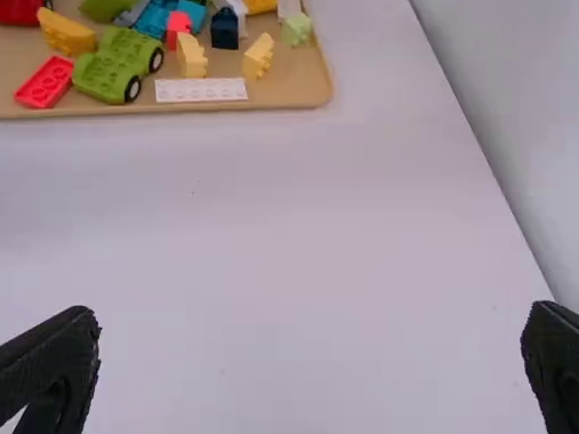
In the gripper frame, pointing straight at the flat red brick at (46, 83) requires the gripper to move down.
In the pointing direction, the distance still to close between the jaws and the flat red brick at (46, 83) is 355 mm.
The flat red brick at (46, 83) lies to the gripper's left.
